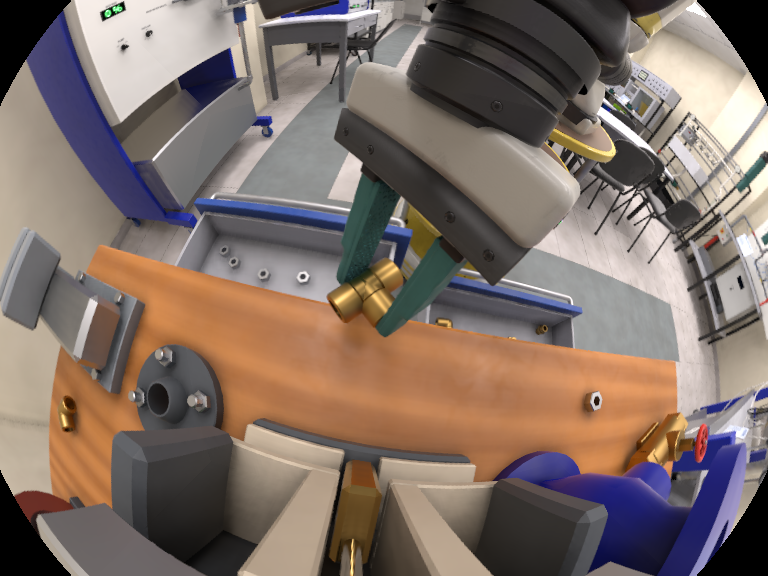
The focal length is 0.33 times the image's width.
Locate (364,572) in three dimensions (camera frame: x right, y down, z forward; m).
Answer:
(-0.011, 0.163, 0.081)

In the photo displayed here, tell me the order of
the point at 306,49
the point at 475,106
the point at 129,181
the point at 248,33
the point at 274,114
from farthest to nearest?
1. the point at 306,49
2. the point at 274,114
3. the point at 248,33
4. the point at 129,181
5. the point at 475,106

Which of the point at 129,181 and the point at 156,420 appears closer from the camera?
the point at 156,420

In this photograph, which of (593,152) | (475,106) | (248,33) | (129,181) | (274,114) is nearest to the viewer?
(475,106)

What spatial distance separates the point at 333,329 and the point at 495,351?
6.51 inches

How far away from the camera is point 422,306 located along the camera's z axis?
0.155m

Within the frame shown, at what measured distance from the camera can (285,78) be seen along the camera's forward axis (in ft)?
7.073

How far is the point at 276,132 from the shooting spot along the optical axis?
1.619m

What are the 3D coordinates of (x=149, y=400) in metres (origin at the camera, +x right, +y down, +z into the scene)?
(-0.219, 0.105, 0.151)

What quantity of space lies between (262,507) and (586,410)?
1.120 feet

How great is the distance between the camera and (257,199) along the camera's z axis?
18.29 inches

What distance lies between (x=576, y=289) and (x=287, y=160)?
6.720 ft

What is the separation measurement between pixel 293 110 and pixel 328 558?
2538 millimetres

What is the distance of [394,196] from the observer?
0.145m

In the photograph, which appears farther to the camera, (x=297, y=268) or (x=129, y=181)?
(x=129, y=181)

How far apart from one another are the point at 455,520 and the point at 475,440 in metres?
0.112

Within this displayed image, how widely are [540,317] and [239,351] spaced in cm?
68.5

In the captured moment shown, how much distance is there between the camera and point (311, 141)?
1.582m

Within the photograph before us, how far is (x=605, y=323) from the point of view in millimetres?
1220

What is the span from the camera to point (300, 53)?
2.497 metres

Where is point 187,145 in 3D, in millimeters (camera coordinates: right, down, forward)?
(-997, -723, 885)

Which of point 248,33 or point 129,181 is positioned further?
point 248,33

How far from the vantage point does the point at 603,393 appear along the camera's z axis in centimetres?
22.9
